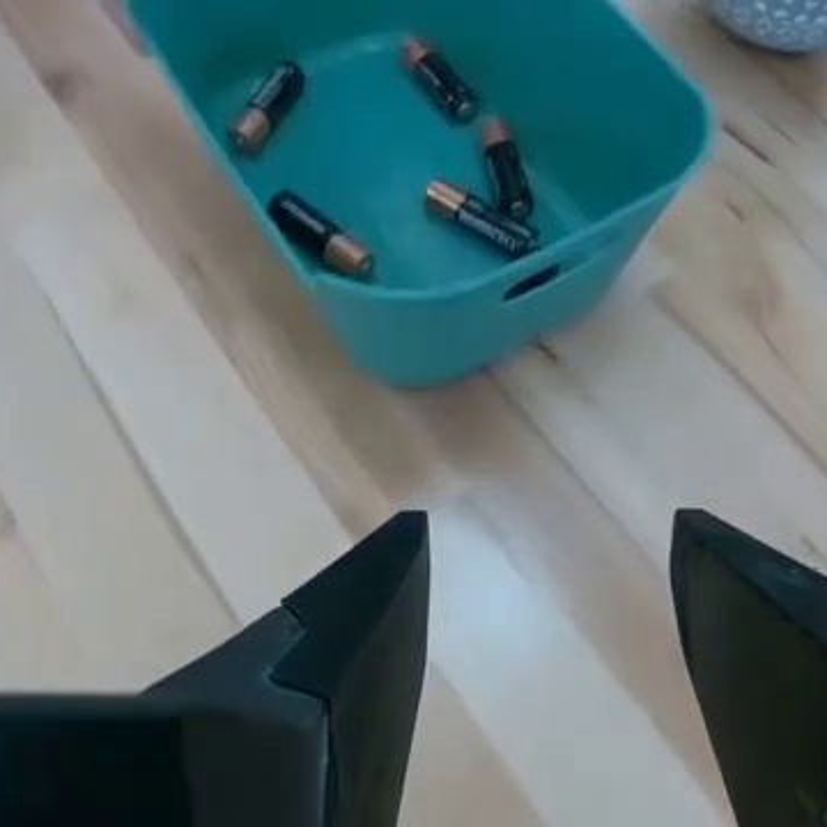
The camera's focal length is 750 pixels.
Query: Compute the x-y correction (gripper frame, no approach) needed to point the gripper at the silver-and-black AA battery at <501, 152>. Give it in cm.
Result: 0.1 centimetres right, then 5.0 centimetres up
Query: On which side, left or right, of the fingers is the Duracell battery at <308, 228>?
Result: left
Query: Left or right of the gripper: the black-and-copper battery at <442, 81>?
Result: left
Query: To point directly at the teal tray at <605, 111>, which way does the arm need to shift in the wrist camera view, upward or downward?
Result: up
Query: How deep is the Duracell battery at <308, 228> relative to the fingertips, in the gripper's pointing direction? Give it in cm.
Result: 20.2 centimetres
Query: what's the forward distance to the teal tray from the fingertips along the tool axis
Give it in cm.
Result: 21.1 centimetres
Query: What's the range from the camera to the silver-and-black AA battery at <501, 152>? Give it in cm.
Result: 31.3 centimetres
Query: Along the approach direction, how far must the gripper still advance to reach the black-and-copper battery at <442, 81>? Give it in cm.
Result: 26.9 centimetres
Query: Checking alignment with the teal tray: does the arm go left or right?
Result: right
